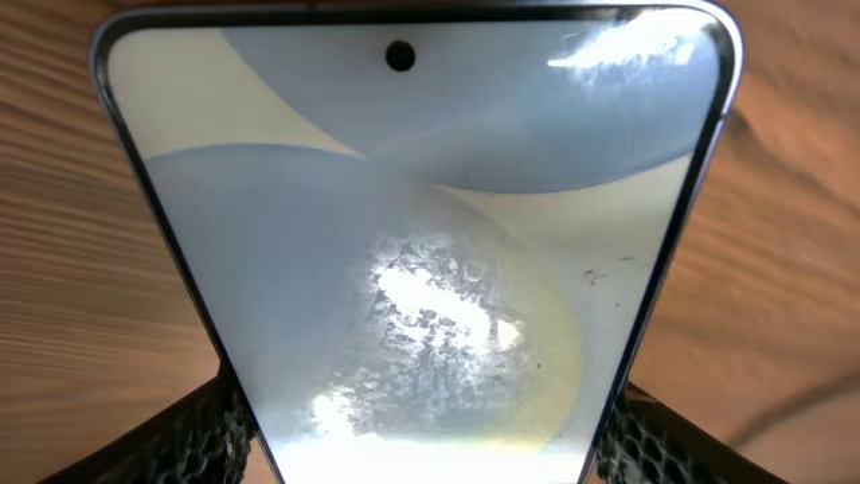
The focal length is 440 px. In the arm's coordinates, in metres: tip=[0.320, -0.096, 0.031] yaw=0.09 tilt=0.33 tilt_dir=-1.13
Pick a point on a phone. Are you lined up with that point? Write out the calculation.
Phone: at (419, 167)
Where the gripper would land: (426, 397)
Gap right in the image ≈ -0.001 m
Gap up in the image ≈ 0.055 m
Image right, in the arm's axes = (cos(yaw), sin(yaw)) = (cos(0.09), sin(0.09)) = (0.996, 0.090)
Image up, in the arm's axes = (-sin(yaw), cos(yaw)) = (-0.090, 0.996)
Move = gap right × image right + gap up × image up = -0.001 × (0.996, 0.090) + 0.055 × (-0.090, 0.996) = (-0.006, 0.055) m
Target = tip + move = (0.320, -0.096) + (-0.006, 0.055) = (0.314, -0.041) m
Length of the move = √((-0.006)² + 0.055²) = 0.055 m
Lined up (within 0.02 m)? 0.055 ≥ 0.02, so no
